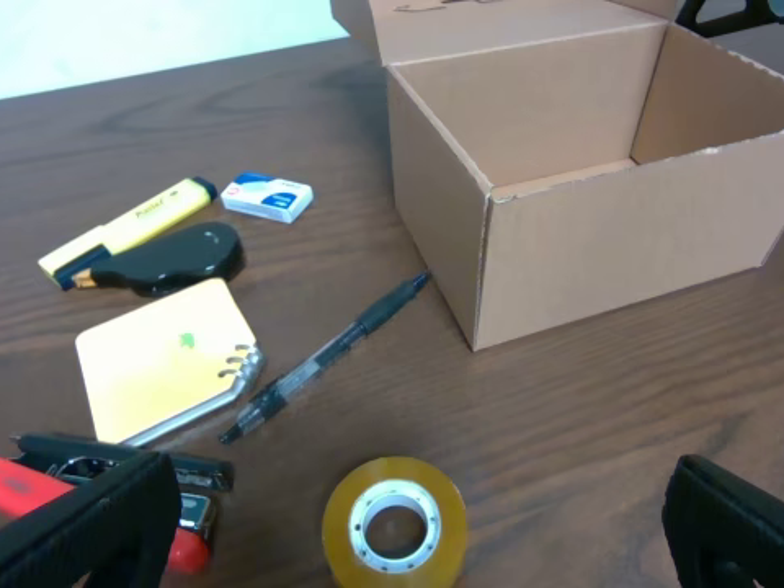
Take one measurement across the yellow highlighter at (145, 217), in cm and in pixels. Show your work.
Actual size ~ 11.3 cm
Opposite edges: (49, 277), (205, 181)
Apparent size = sqrt((205 - 49)**2 + (277 - 181)**2) = 183 px
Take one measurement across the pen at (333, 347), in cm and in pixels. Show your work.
Actual size ~ 14.4 cm
Opposite edges: (221, 442), (422, 273)
Apparent size = sqrt((422 - 221)**2 + (442 - 273)**2) = 263 px
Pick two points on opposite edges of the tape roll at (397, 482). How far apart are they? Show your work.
Actual size ~ 5.4 cm
Opposite edges: (324, 522), (466, 522)
Apparent size = 466 - 324 = 142 px
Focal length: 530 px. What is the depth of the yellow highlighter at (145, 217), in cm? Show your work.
Depth = focal length * actual size / apparent size = 530 * 11.3 / 183 = 32.7 cm
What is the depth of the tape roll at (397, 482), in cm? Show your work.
Depth = focal length * actual size / apparent size = 530 * 5.4 / 142 = 20.2 cm
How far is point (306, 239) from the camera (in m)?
0.35
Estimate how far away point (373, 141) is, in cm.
42.9
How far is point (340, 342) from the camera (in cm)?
28.2
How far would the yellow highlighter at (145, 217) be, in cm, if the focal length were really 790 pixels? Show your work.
Depth = focal length * actual size / apparent size = 790 * 11.3 / 183 = 48.8 cm
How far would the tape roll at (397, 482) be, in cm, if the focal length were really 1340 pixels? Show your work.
Depth = focal length * actual size / apparent size = 1340 * 5.4 / 142 = 51.0 cm
